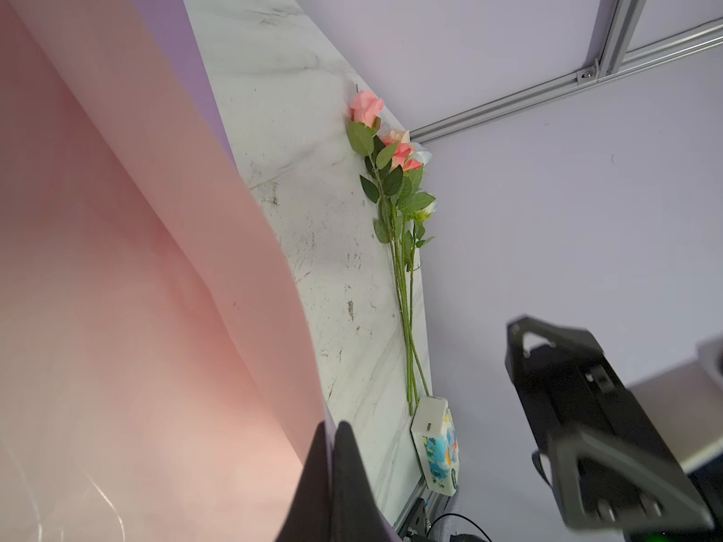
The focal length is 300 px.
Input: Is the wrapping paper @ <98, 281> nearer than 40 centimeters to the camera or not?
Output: yep
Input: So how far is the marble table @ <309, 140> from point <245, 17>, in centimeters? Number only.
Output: 13.1
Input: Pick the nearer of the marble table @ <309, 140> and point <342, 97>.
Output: marble table @ <309, 140>
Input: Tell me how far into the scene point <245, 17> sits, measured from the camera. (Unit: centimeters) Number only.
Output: 30.2
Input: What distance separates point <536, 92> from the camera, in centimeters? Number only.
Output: 68.4
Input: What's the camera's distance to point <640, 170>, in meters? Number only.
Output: 0.627
